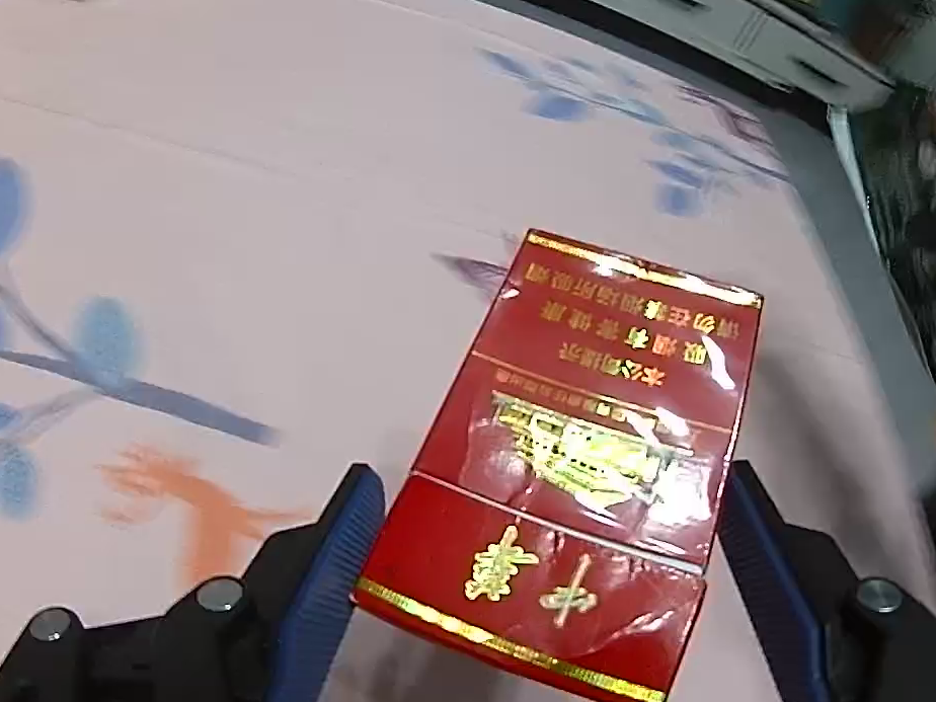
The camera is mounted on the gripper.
**I'm curious how wide the red carton is.**
5.7 centimetres

**please estimate depth for the red carton**
11.2 centimetres

